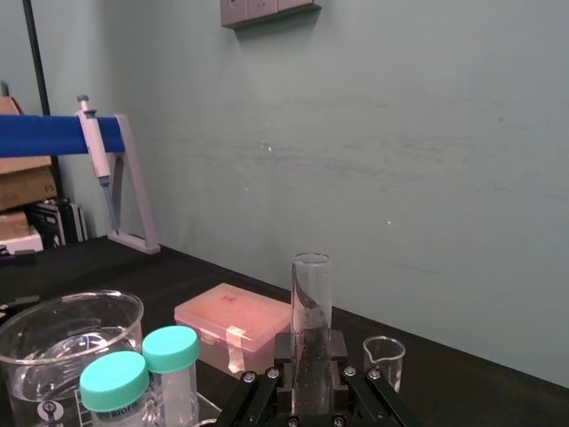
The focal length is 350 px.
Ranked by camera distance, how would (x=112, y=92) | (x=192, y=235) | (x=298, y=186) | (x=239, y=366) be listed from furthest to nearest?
1. (x=112, y=92)
2. (x=192, y=235)
3. (x=298, y=186)
4. (x=239, y=366)

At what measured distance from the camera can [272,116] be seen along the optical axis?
2.810ft

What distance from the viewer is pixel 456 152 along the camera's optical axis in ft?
2.052

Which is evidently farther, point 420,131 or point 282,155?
point 282,155

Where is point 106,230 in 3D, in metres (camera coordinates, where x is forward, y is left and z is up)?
(1.580, 0.825, -0.053)

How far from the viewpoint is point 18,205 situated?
1.609 m

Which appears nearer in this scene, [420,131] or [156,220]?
[420,131]

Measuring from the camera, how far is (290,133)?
2.736 ft

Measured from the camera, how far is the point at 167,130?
3.668 ft

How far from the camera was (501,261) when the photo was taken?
0.620 metres

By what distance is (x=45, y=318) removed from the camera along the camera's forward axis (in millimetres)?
271

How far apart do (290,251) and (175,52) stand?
67.0 cm

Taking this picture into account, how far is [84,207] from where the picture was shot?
1.671 metres

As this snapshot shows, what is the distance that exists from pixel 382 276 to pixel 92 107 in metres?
1.285

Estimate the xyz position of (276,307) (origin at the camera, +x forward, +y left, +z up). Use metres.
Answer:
(0.400, 0.013, -0.101)

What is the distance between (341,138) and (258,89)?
0.262 m

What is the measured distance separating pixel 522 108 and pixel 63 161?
1.869 metres
